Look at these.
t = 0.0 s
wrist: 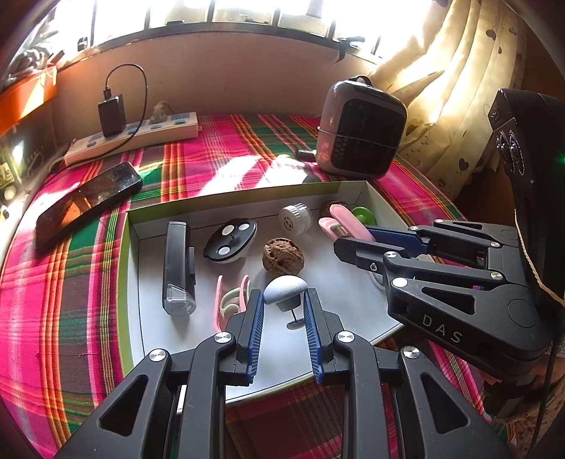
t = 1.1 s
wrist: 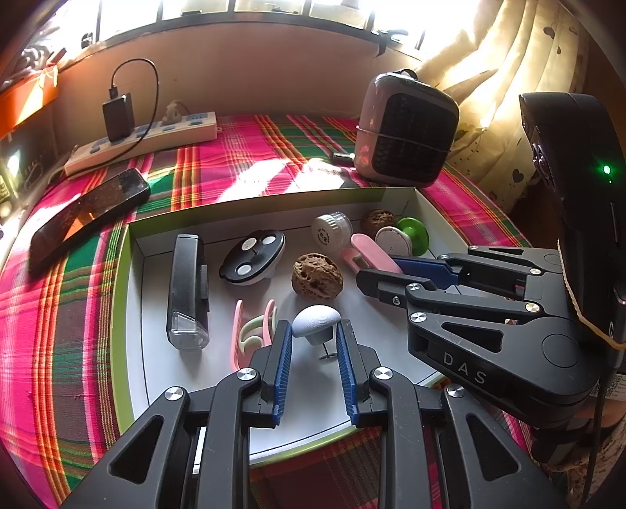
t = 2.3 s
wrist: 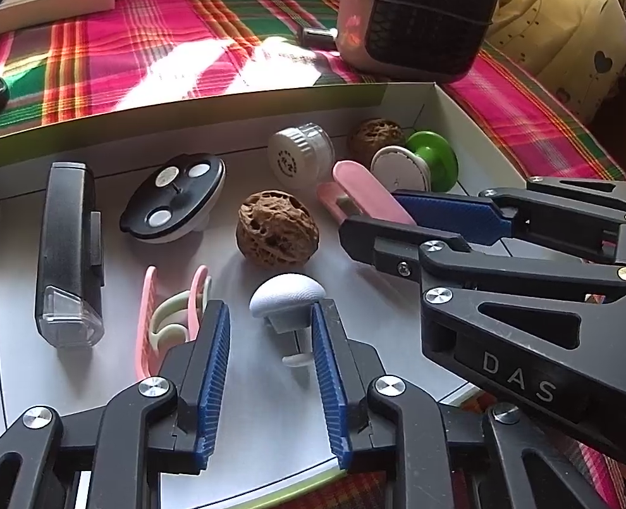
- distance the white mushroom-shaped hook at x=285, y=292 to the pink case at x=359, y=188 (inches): 2.3
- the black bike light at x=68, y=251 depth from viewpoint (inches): 4.2
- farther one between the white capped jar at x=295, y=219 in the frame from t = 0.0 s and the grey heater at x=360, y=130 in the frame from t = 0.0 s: grey heater
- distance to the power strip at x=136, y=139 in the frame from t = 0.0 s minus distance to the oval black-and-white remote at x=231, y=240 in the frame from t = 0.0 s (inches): 3.9
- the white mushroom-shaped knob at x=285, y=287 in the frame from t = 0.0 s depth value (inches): 4.6
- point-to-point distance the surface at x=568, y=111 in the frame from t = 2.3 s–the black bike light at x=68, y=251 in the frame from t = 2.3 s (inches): 18.4
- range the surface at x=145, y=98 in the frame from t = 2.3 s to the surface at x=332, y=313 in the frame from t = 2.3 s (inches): 6.5
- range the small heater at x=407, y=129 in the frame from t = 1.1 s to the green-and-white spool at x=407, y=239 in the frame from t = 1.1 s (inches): 5.5
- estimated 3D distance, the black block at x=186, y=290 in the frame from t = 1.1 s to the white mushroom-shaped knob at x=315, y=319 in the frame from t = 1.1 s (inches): 2.7
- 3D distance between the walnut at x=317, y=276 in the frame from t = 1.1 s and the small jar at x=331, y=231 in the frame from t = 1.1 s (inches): 1.6
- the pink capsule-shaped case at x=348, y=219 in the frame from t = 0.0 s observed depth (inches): 5.9
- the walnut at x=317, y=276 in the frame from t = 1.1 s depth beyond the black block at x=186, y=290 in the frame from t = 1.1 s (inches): 0.9
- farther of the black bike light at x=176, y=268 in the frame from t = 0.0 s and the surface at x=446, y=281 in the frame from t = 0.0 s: black bike light at x=176, y=268 in the frame from t = 0.0 s
